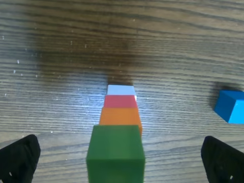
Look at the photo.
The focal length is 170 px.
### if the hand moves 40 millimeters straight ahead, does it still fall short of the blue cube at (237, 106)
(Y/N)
Y

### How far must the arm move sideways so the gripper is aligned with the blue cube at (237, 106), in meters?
0.107 meters right

